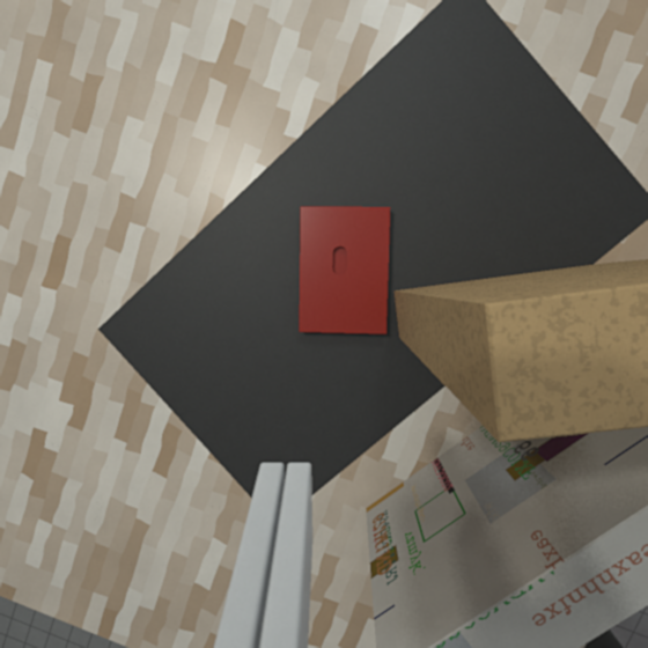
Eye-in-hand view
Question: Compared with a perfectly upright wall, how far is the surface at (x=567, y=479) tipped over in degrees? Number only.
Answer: 0

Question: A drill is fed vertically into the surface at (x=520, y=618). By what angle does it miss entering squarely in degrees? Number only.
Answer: 0

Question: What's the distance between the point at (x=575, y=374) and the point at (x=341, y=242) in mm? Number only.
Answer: 236

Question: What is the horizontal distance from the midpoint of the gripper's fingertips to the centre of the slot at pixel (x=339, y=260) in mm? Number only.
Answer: 69

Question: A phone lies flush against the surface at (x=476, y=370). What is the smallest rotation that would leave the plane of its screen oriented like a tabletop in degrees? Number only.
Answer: 90

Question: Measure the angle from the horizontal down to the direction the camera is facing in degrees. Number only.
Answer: 84

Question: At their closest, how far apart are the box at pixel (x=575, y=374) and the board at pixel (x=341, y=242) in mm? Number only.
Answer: 6

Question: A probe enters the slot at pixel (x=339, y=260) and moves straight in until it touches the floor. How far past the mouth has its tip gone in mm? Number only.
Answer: 5

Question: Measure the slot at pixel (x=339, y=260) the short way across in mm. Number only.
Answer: 12

